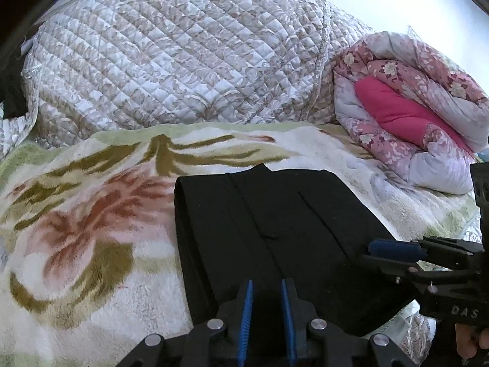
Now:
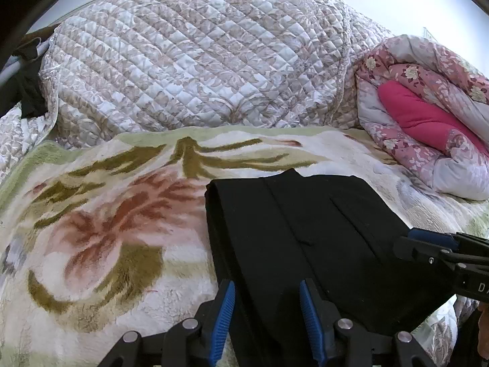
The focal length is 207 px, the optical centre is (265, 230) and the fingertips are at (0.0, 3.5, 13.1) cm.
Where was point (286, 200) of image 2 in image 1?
[252, 195]
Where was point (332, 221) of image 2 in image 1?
[298, 215]
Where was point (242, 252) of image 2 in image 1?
[205, 246]
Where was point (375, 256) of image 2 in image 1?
[343, 251]
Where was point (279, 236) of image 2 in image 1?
[242, 231]
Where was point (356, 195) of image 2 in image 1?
[326, 189]
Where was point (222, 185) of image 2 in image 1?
[187, 181]
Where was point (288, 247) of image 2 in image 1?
[251, 241]
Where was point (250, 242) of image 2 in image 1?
[214, 237]
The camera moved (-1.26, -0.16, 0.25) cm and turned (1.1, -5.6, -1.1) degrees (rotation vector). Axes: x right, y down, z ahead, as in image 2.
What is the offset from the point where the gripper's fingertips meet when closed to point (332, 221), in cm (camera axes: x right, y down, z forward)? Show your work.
Same point in image 1: (298, 215)
Lens distortion: too large to triangulate
Depth by eye ≈ 18.1 cm
Right of the camera ≈ 6.1 cm
Down from the camera ≈ -0.9 cm
Offset = (right, down, depth) - fingertips = (6.1, -0.9, 18.1) - (0.0, 3.5, 13.1) = (6.1, -4.4, 5.0) cm
Between the fingers? no
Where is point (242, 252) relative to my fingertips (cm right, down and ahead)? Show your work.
Same point in image 1: (205, 246)
Lens distortion: too large to triangulate
Depth by eye ≈ 14.0 cm
Right of the camera = (x - centre x) * depth / focal length = (242 - 265) * 14.0 / 207 = -1.6 cm
Down from the camera = (y - centre y) * depth / focal length = (252 - 230) * 14.0 / 207 = 1.5 cm
Offset = (right, down, depth) - fingertips = (-1.6, 1.5, 14.0) - (0.0, 3.5, 13.1) = (-1.6, -2.0, 0.9) cm
Between the fingers? maybe
